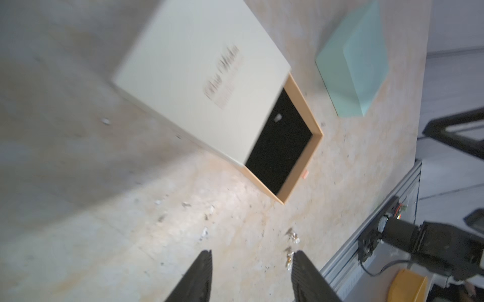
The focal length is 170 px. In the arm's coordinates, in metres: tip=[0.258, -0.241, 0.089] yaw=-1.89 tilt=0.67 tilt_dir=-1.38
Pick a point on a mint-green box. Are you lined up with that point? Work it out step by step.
Mint-green box: at (352, 60)
Going straight down, the gripper lands at: (201, 206)
Gap right in the image: about 0.168 m
Gap up in the image: about 0.139 m
Image right, in the arm's axes = (cos(yaw), sin(yaw)) = (cos(-1.89), sin(-1.89)) = (-0.314, -0.949)
Image up, in the arm's axes = (-sin(yaw), cos(yaw)) = (0.949, -0.314)
Move = gap right * image right + gap up * image up = 0.168 * (-0.314, -0.949) + 0.139 * (0.949, -0.314) = (0.079, -0.203) m
Goal = tip + move = (0.258, -0.241) + (0.079, -0.203) = (0.337, -0.444) m
Length of the move = sqrt(0.079^2 + (-0.203)^2) = 0.218 m
Lined up (within 0.02 m)? 0.218 >= 0.02, so no
